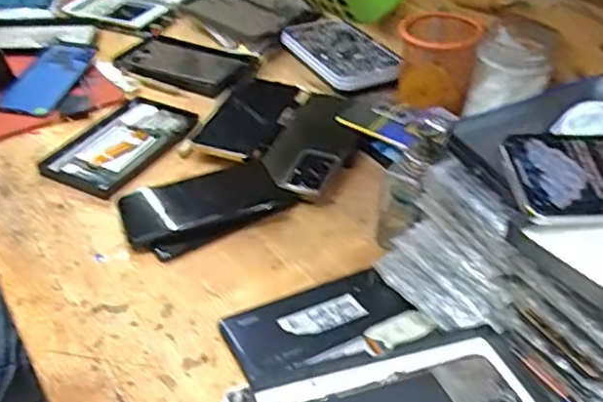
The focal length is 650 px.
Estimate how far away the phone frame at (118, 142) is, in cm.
75.3
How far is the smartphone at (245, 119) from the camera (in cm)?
77.4
